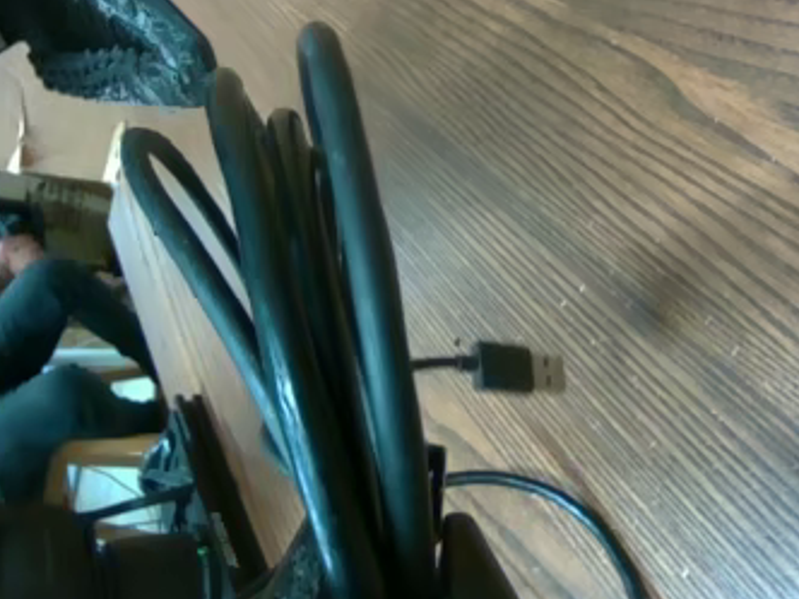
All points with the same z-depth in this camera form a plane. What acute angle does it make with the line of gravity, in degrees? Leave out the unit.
32
